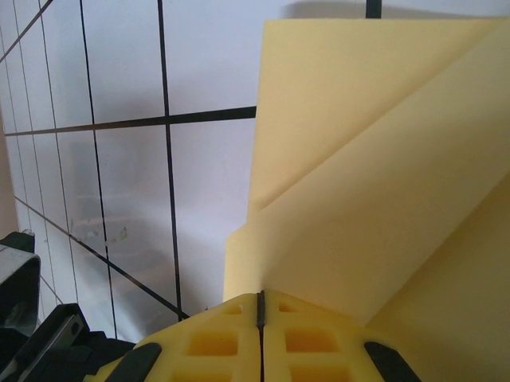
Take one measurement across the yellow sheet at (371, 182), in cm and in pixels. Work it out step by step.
True span ≈ 6.7 cm
Edge pixels: (350, 314), (399, 21)
Span in the image = √((399 - 350)² + (314 - 21)²) = 297 px
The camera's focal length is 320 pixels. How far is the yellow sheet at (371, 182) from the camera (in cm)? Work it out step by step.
Depth = focal length × true span / span in the image = 320 × 6.7 / 297 = 7.2 cm
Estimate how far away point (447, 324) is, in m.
0.069
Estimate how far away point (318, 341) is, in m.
0.071
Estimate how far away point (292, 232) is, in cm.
8.3
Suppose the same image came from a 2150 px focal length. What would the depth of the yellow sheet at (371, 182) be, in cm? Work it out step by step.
Depth = focal length × true span / span in the image = 2150 × 6.7 / 297 = 48.5 cm
